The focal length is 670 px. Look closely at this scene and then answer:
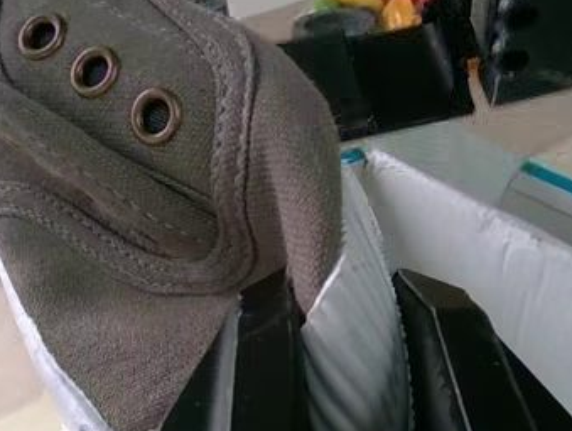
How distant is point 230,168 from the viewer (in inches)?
3.66

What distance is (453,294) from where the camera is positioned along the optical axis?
81mm

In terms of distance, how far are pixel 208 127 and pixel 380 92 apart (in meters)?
0.06

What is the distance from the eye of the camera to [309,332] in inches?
2.80

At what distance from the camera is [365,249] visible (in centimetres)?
8.1

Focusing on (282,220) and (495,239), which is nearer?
(282,220)

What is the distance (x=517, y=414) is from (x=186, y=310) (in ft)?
0.17

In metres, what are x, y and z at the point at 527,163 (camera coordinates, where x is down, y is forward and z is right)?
(-0.025, 0.322, 0.116)

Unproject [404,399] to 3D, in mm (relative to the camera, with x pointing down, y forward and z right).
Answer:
(20, 72, 13)

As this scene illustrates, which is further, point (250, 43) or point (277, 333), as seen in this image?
point (250, 43)

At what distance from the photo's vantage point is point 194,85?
3.79 inches

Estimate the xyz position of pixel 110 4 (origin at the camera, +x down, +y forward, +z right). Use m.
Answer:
(-0.033, 0.106, -0.027)

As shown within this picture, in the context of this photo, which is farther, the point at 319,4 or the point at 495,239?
the point at 319,4

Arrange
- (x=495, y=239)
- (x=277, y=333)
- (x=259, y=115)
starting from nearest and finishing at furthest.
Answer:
(x=277, y=333)
(x=259, y=115)
(x=495, y=239)

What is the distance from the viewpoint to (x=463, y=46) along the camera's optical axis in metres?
0.13

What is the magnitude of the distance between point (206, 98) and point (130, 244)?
25 millimetres

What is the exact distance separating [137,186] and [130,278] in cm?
1.4

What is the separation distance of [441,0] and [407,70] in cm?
1.5

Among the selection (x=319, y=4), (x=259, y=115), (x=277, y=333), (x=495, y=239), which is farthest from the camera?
(x=319, y=4)

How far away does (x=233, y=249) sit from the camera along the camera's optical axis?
95 millimetres

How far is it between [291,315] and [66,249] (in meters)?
0.05

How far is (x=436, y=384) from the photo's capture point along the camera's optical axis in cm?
6.8

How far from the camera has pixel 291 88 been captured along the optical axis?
0.09 m
